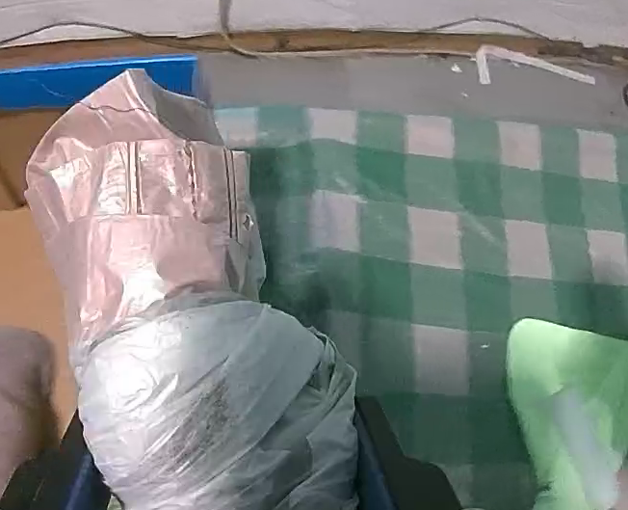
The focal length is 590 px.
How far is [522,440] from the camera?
282mm

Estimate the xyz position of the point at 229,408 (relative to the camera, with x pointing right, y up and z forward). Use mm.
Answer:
(-14, -26, 97)

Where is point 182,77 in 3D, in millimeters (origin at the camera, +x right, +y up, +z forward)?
(-55, 76, 239)

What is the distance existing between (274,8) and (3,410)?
0.79m

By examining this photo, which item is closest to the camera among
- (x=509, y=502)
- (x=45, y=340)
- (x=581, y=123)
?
(x=509, y=502)

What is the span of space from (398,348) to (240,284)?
0.631 ft

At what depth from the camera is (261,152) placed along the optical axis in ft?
1.12

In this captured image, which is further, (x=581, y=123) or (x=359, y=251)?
(x=581, y=123)

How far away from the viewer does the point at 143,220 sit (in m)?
0.10

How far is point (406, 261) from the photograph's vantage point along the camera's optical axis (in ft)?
1.03

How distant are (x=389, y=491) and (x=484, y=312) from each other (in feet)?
0.77

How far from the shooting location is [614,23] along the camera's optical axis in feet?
2.94

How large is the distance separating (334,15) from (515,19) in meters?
0.31

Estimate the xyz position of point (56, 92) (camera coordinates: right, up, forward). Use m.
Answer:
(-0.117, 0.076, 0.246)

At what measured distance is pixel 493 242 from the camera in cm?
33.2

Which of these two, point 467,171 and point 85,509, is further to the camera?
point 467,171

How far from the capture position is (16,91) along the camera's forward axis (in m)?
0.24

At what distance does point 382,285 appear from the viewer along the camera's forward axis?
0.30 meters

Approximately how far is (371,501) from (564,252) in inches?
11.03

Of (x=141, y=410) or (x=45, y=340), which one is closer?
(x=141, y=410)

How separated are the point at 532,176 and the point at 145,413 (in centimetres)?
31.5

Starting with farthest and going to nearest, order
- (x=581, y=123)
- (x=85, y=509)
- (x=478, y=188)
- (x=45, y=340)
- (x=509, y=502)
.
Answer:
(x=581, y=123), (x=478, y=188), (x=45, y=340), (x=509, y=502), (x=85, y=509)

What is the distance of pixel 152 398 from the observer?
0.307ft
